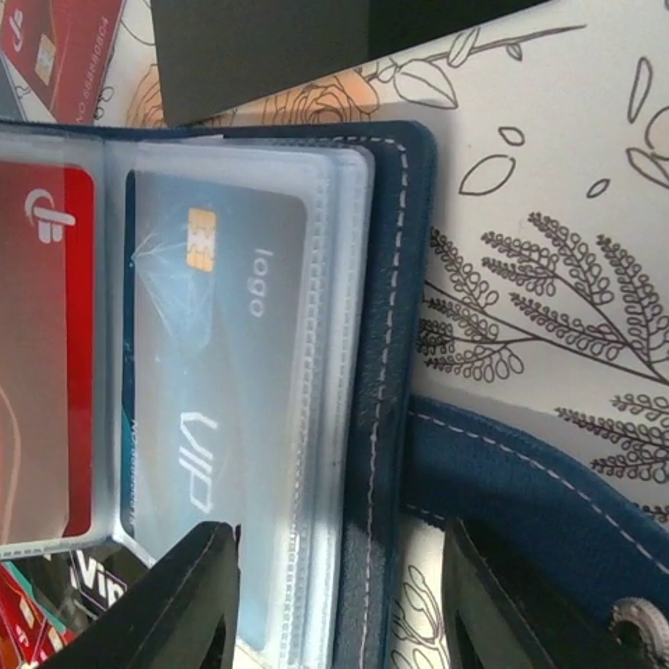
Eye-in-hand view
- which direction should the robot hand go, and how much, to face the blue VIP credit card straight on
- 0.023 meters left and 0.044 meters up.
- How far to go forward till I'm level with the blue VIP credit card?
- 0.028 meters.
